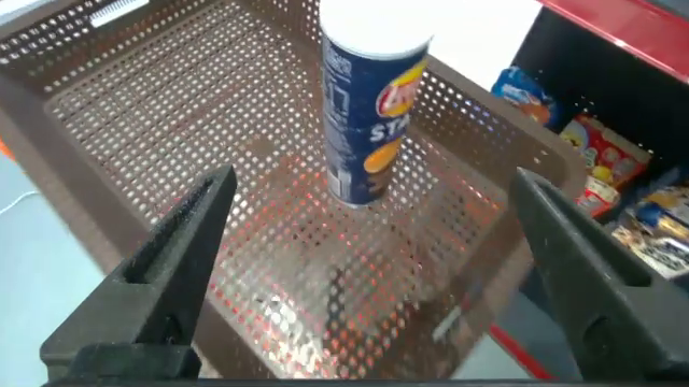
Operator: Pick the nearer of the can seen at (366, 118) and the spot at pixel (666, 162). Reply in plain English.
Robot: Comparing the can seen at (366, 118) with the spot at pixel (666, 162), the nearer to the camera is the can seen at (366, 118).
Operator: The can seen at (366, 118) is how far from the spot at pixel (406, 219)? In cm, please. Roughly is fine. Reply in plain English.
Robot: Going straight from the spot at pixel (406, 219) to the can seen at (366, 118) covers 16 cm.
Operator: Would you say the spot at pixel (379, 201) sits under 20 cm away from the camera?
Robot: No
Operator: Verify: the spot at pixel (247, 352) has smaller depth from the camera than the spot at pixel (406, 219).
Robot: Yes
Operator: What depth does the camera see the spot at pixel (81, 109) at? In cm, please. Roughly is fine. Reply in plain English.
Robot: Along the camera's viewing axis, the spot at pixel (81, 109) is 44 cm out.
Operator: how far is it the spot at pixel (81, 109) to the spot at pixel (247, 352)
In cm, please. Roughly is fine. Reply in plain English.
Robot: The straight-line distance between the spot at pixel (81, 109) and the spot at pixel (247, 352) is 37 cm.
